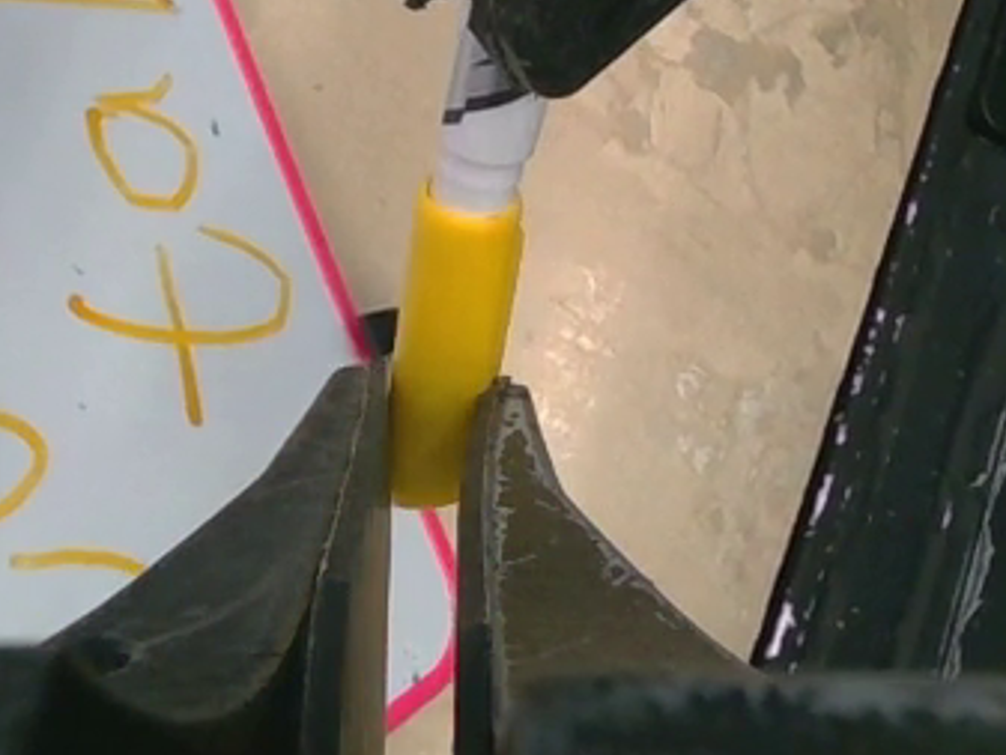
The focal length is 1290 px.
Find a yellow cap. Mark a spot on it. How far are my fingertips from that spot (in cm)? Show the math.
Where the fingertips would meet: at (434, 404), depth ≈ 14.8 cm
Yellow cap: at (461, 270), depth ≈ 13.2 cm
Forward = object depth - fingertip depth = 13.2 - 14.8 = -1.6 cm
Right of the fingertips ≈ 0.4 cm
Down from the fingertips ≈ -1.6 cm
Total distance = sqrt(forward^2 + right^2 + down^2) = sqrt((-1.6)^2 + 0.4^2 + (-1.6)^2) = 2.3 cm
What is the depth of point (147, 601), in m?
0.083
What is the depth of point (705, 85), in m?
0.460
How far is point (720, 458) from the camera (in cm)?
42.2
